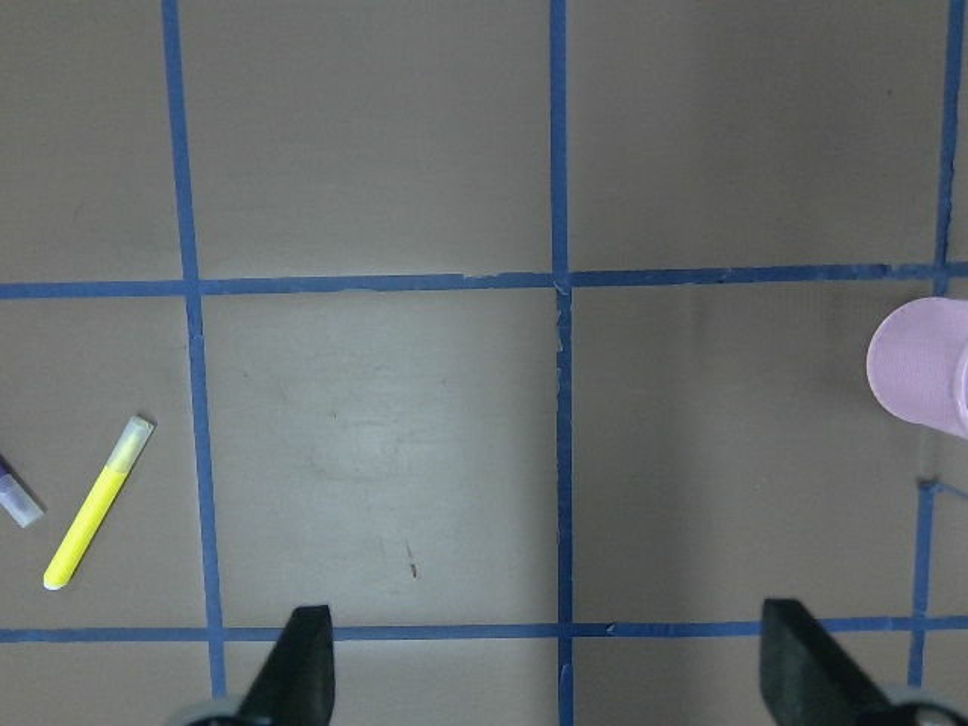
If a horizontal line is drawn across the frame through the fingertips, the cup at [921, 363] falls above it.
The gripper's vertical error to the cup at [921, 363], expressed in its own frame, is 32 mm up.
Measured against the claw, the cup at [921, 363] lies right.
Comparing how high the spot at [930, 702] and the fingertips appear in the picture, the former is lower.
